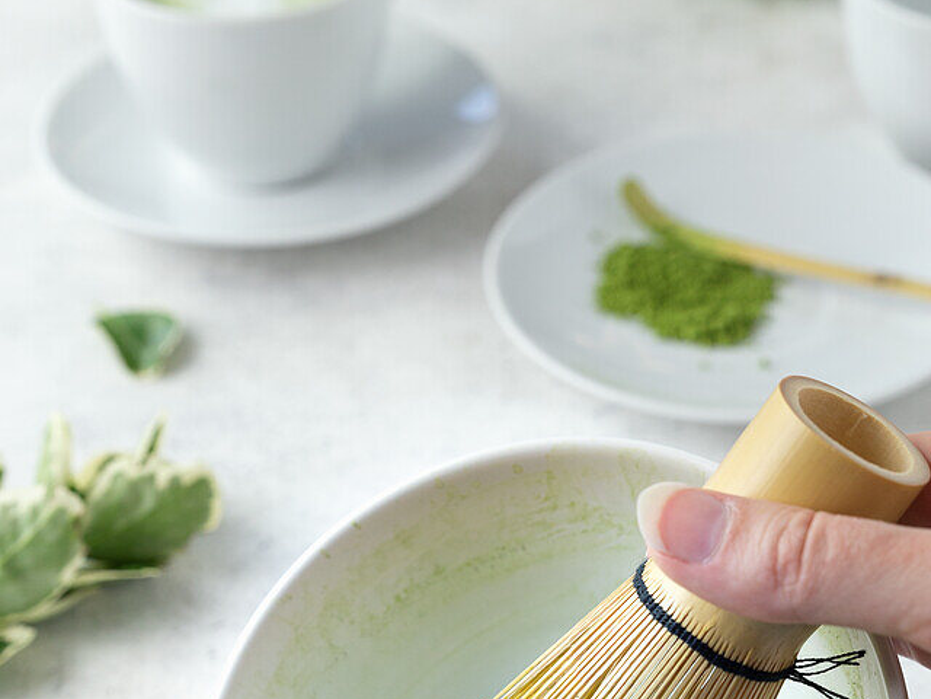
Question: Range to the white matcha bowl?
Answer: 48.3 centimetres

